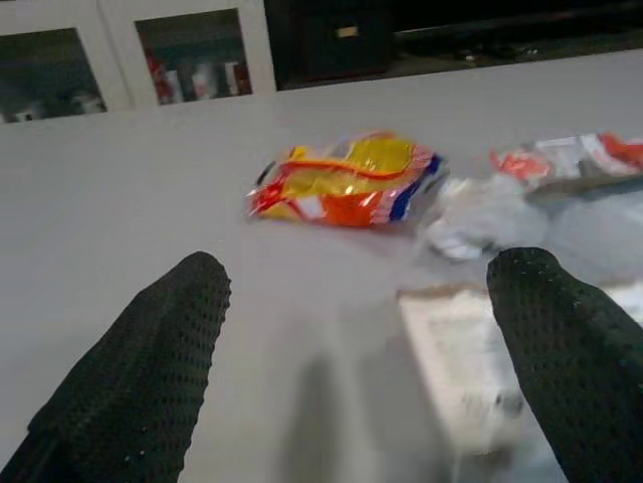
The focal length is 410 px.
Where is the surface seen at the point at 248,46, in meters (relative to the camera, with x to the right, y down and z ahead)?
(-0.178, -0.469, 0.983)

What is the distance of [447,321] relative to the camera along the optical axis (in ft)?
0.494

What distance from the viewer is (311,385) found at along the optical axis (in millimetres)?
159

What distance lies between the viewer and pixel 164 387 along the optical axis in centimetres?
6.6

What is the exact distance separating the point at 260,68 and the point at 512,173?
91.8 centimetres

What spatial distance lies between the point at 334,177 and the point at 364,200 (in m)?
0.040

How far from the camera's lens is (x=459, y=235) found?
216 millimetres

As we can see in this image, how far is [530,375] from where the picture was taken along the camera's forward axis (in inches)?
3.22

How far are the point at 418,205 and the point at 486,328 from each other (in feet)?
0.362

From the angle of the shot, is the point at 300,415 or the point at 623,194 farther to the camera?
the point at 623,194

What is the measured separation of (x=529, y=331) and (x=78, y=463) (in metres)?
0.080

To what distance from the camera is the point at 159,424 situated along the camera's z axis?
65mm

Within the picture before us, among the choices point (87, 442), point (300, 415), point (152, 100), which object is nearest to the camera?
point (87, 442)

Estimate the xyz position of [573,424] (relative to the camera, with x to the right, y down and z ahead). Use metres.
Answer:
(0.043, 0.031, 0.068)

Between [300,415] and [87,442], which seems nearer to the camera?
[87,442]

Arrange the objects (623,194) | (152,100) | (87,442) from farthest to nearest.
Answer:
1. (152,100)
2. (623,194)
3. (87,442)

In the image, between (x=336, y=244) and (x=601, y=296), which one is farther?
(x=336, y=244)

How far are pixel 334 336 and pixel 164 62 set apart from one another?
1038 mm

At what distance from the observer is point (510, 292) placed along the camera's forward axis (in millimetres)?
90

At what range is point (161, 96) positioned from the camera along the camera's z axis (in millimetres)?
1049

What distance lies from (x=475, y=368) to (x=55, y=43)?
1.130 meters

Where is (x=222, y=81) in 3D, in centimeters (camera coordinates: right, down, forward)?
(-25.7, -41.2, 105.0)

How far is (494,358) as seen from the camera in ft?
0.457
